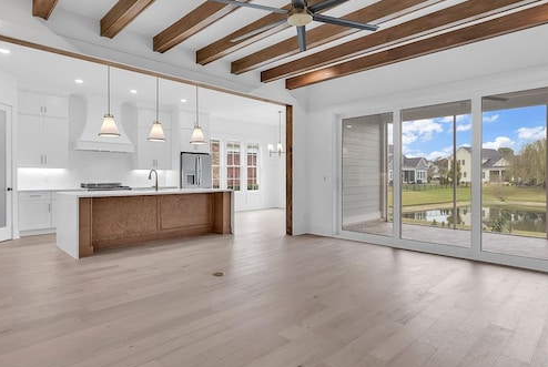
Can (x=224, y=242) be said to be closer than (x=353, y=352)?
No

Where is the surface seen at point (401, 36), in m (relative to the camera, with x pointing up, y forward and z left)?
(1.79, 4.13, -1.54)

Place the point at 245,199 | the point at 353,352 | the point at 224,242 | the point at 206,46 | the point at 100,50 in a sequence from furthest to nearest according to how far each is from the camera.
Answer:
the point at 245,199, the point at 224,242, the point at 206,46, the point at 100,50, the point at 353,352

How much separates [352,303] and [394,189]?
291cm

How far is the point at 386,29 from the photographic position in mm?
4242

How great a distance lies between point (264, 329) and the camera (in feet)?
8.38

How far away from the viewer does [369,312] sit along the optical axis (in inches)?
114

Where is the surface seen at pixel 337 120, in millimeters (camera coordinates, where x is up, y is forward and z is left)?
(1180, 6316, -1177)

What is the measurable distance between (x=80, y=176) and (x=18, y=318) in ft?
17.8

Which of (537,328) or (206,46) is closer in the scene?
(537,328)

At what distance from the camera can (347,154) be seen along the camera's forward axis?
6.31 metres

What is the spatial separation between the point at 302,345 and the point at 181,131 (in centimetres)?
715

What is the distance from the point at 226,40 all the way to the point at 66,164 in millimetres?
4761

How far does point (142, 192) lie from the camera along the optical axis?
210 inches

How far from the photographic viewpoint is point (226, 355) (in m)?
2.19

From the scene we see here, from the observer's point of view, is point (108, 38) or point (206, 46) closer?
point (108, 38)

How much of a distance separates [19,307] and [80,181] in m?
5.15

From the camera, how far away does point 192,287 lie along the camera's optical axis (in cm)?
344

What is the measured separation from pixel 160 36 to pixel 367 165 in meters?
3.91

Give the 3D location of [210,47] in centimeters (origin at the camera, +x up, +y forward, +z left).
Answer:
(190, 463, 89)

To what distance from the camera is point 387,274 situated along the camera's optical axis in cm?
399

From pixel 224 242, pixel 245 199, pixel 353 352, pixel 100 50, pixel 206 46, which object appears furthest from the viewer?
pixel 245 199

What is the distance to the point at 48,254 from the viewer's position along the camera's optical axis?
4792mm
